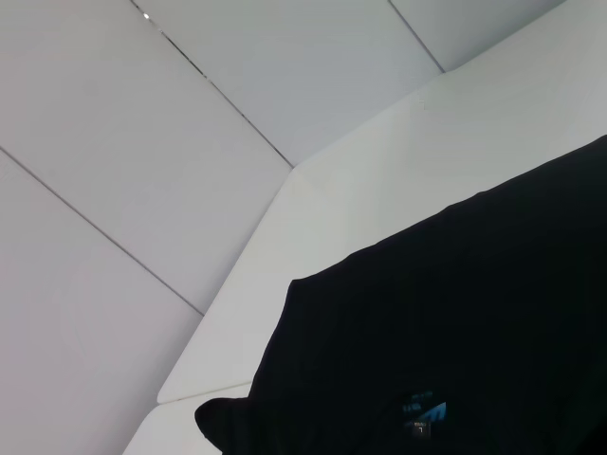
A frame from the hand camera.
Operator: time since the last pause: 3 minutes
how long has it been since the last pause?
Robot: 3 minutes
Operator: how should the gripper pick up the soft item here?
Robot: pinch it gently by an edge and lift slowly so it doesn't bunch up.
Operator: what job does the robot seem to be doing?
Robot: it looks like it's handling laundry, maybe folding or straightening it out.
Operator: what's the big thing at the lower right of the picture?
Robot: it's a piece of black fabric, probably a garment.
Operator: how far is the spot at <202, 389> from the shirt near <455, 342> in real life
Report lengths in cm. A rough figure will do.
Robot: 42
